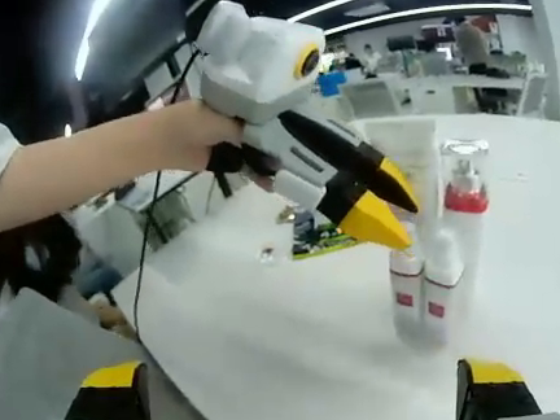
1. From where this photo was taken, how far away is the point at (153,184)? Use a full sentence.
From where the picture was taken, the point at (153,184) is about 0.741m away.
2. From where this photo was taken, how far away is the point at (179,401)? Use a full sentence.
From where the picture was taken, the point at (179,401) is about 0.254m away.
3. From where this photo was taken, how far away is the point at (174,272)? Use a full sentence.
From where the picture was taken, the point at (174,272) is about 0.511m away.
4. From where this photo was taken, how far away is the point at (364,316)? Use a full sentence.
From where the picture was taken, the point at (364,316) is about 0.269m away.
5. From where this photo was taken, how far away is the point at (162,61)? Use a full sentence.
From where the picture was taken, the point at (162,61) is about 0.593m away.
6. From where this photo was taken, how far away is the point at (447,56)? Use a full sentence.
From where the picture was taken, the point at (447,56) is about 3.284m away.
